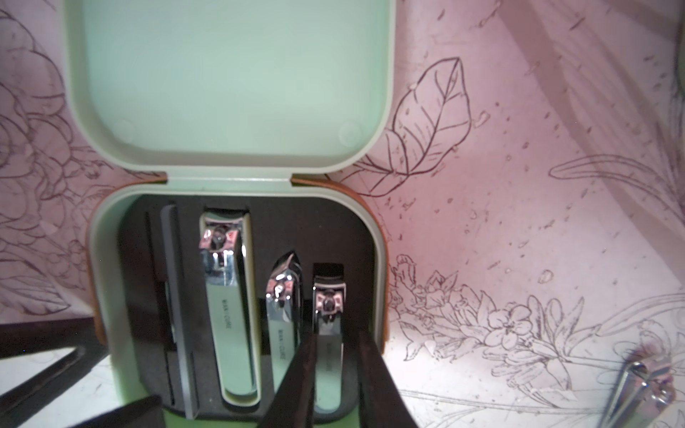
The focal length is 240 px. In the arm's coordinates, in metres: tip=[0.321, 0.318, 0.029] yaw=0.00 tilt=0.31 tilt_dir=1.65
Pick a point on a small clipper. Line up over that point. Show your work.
Small clipper: at (328, 296)
Going straight down, the gripper lands at: (338, 346)
Offset right in the image ≈ -0.005 m
Offset up in the image ≈ 0.020 m
Image right, in the arm's axes = (cos(yaw), sin(yaw)) = (cos(0.00), sin(0.00)) = (1.000, 0.000)
Image up, in the arm's axes = (-sin(yaw), cos(yaw)) = (0.000, 1.000)
Move = offset right × image right + offset up × image up = -0.005 × (1.000, 0.000) + 0.020 × (0.000, 1.000) = (-0.005, 0.020) m
Goal = tip + move = (0.321, 0.318) + (-0.005, 0.020) = (0.316, 0.338) m
Length of the move = √((-0.005)² + 0.020²) = 0.021 m
Lined up before the move (within 0.02 m)? 0.021 ≥ 0.02, so no
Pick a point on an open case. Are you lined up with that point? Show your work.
Open case: at (102, 266)
Going straight down, the gripper lands at: (338, 346)
Offset right in the image ≈ -0.087 m
Offset up in the image ≈ 0.031 m
Image right, in the arm's axes = (cos(yaw), sin(yaw)) = (cos(0.00), sin(0.00)) = (1.000, 0.000)
Image up, in the arm's axes = (-sin(yaw), cos(yaw)) = (0.000, 1.000)
Move = offset right × image right + offset up × image up = -0.087 × (1.000, 0.000) + 0.031 × (0.000, 1.000) = (-0.087, 0.031) m
Goal = tip + move = (0.321, 0.318) + (-0.087, 0.031) = (0.234, 0.349) m
Length of the move = √((-0.087)² + 0.031²) = 0.092 m
Lined up (within 0.02 m)? 0.092 ≥ 0.02, so no
